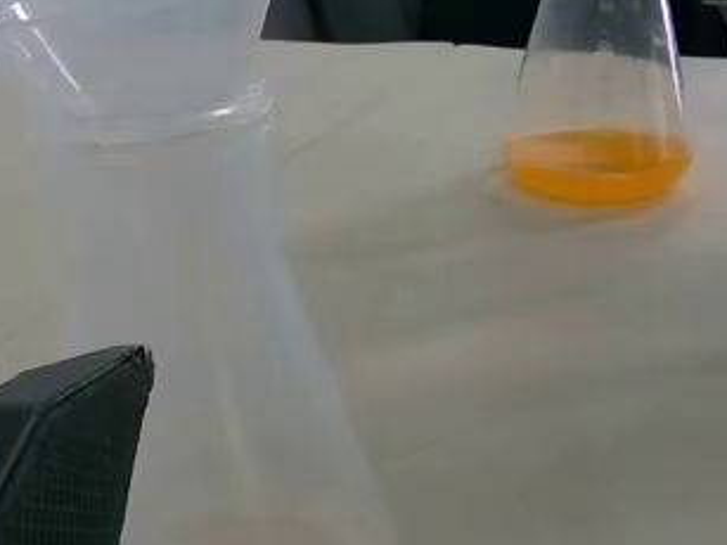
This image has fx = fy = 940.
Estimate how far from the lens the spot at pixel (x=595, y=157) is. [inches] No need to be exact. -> 17 inches
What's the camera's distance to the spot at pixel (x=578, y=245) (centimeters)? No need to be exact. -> 44 centimeters
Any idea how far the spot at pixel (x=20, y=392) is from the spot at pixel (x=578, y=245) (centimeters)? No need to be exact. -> 38 centimeters
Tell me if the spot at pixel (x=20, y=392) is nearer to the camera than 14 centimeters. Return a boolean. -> true
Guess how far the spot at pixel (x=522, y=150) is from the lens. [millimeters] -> 457 millimeters
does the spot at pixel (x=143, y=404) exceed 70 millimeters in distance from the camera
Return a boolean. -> true
